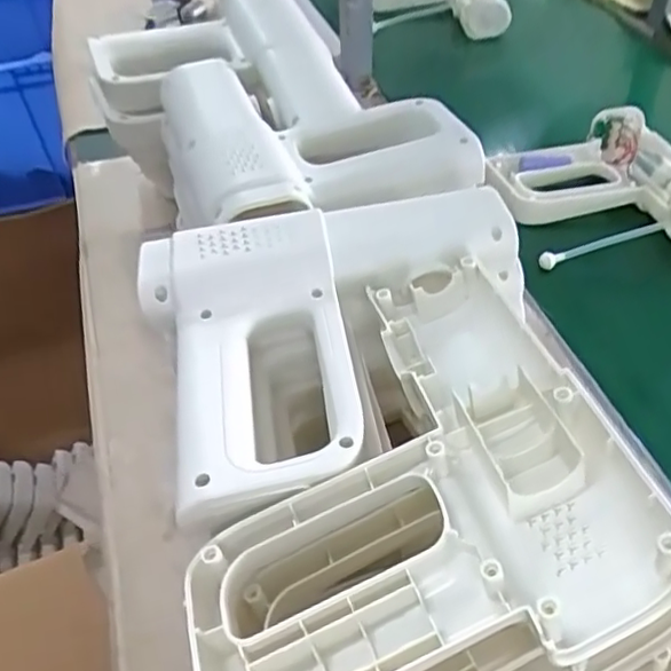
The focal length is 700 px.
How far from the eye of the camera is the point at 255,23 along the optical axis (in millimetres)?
597

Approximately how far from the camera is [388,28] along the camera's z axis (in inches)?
38.59

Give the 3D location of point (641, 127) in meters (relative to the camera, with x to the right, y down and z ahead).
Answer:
(0.310, -0.210, 0.693)

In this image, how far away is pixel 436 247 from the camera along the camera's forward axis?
0.381 metres

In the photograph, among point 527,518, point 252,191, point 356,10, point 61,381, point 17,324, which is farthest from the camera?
point 61,381

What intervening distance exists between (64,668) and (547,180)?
0.724 m

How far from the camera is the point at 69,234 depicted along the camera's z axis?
95.0cm

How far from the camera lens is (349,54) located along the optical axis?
82.8 cm

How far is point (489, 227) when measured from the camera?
38.5cm

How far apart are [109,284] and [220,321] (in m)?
0.280

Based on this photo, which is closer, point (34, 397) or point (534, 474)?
point (534, 474)

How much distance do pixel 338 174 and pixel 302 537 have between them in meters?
0.248

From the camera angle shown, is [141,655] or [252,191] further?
[252,191]

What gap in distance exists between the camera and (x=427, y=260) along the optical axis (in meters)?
0.380

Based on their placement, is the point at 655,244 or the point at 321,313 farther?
the point at 655,244

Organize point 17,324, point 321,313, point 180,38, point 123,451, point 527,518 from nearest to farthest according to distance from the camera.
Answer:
point 527,518, point 321,313, point 123,451, point 180,38, point 17,324

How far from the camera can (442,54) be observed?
1088 millimetres

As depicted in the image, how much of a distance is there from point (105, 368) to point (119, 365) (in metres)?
0.012

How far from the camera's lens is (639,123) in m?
0.691

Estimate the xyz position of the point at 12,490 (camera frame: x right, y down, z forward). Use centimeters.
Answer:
(-53.9, 26.0, 118.5)

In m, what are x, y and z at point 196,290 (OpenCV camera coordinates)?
(-0.070, -0.023, 0.359)

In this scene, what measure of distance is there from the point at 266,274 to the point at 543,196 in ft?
1.193

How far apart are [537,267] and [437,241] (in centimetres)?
25.1
